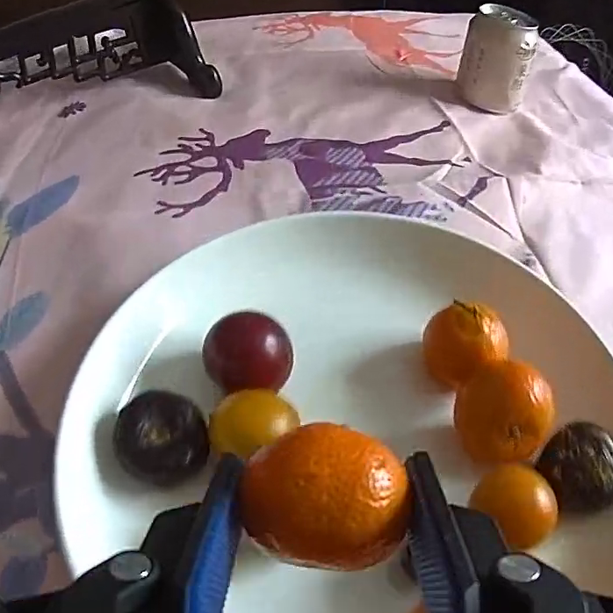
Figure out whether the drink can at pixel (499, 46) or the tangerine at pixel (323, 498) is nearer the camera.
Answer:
the tangerine
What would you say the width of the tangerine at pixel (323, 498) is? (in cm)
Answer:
3.5 cm
